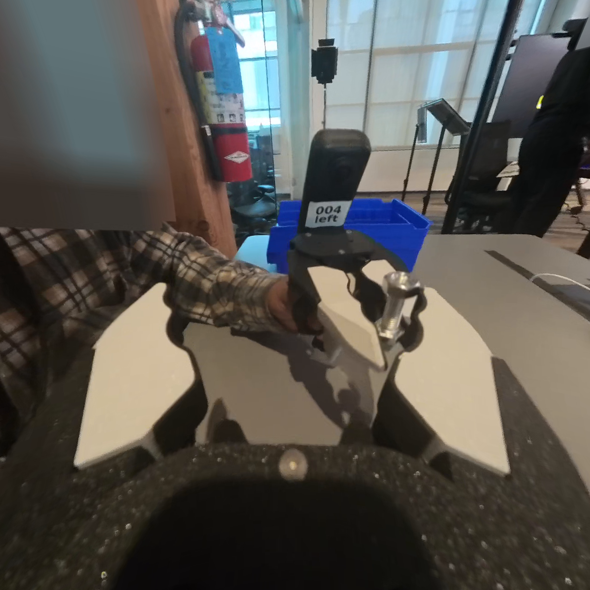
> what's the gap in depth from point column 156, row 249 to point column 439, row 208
About 3470 mm
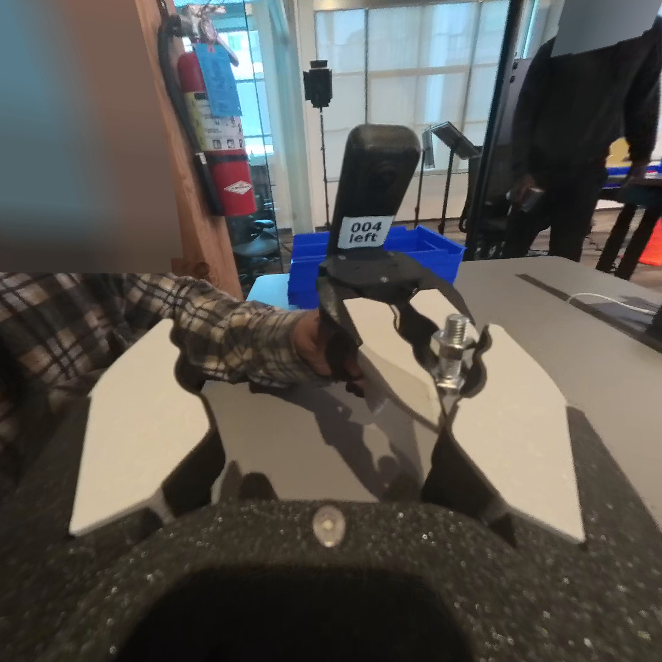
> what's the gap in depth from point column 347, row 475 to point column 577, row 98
About 893 mm
